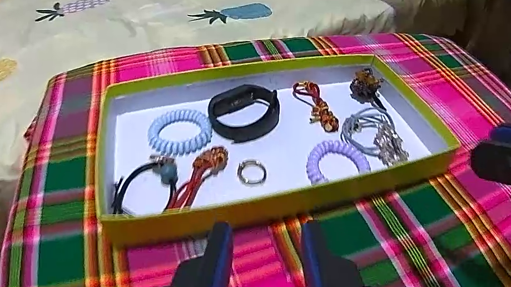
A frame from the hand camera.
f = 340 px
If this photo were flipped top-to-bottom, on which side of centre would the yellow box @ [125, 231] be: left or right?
left
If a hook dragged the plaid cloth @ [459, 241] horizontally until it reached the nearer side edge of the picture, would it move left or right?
right
